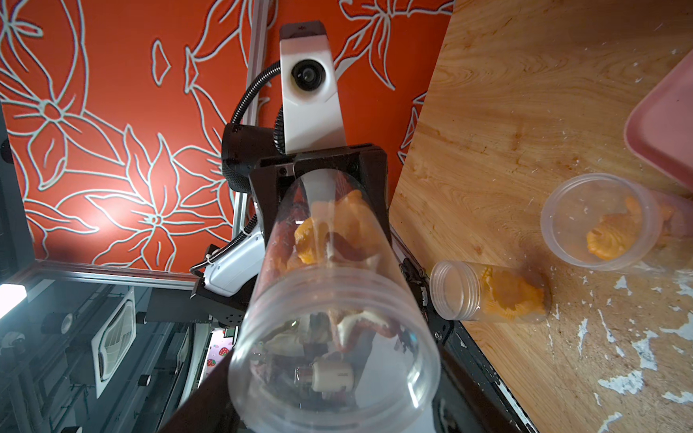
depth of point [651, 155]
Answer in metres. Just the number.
0.256
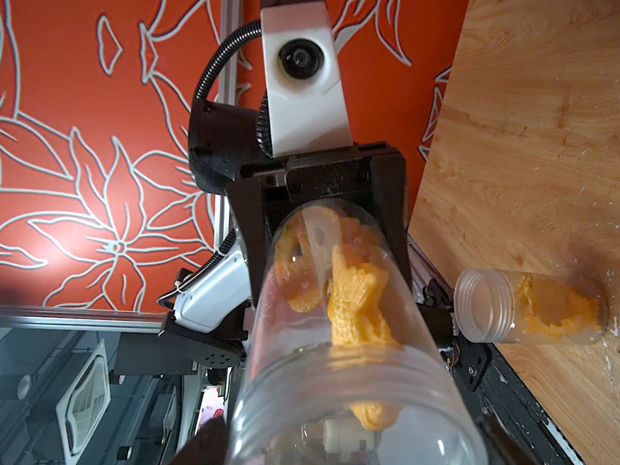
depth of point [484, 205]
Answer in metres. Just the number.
0.490
